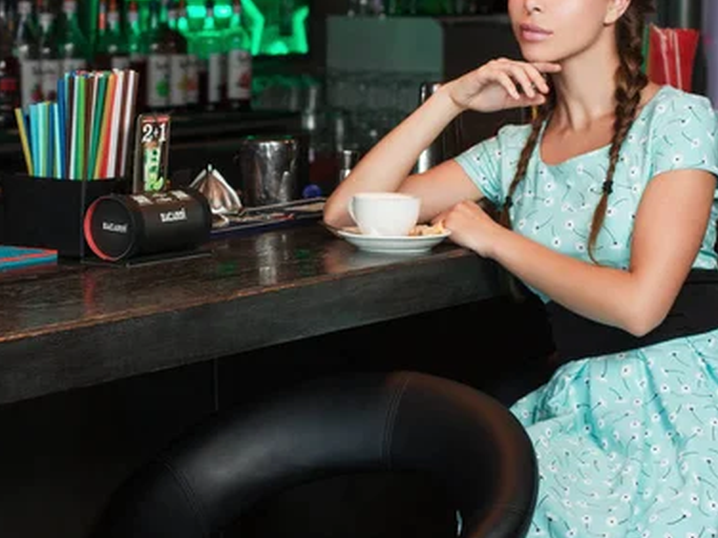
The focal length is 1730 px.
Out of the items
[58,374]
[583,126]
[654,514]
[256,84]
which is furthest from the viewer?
[256,84]

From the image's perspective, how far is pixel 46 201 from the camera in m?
2.30

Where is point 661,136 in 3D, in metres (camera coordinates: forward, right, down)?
(2.33, 0.41, -0.18)

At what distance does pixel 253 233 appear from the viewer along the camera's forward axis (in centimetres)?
256

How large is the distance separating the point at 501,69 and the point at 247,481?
789mm

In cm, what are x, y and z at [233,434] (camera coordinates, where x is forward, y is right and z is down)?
(198, -14, 19)

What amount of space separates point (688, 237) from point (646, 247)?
6 cm

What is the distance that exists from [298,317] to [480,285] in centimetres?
37

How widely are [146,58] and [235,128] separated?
0.33 m

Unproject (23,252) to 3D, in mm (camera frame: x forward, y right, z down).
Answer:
(2253, -438, -21)

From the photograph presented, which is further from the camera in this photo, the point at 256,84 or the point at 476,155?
the point at 256,84

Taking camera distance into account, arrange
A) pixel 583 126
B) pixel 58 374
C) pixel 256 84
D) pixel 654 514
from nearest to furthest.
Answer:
pixel 58 374 < pixel 654 514 < pixel 583 126 < pixel 256 84

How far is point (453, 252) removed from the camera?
2.33 m

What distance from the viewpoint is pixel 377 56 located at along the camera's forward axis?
5836 mm

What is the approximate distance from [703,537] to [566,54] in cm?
72

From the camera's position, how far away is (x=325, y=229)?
2.59m

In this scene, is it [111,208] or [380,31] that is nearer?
[111,208]

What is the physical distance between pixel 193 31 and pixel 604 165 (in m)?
3.14

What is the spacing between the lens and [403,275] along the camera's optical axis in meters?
2.21

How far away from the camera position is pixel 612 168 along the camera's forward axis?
2.35 meters

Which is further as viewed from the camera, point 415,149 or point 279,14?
point 279,14

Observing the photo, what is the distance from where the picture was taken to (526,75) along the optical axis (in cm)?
243

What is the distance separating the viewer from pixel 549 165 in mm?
2470
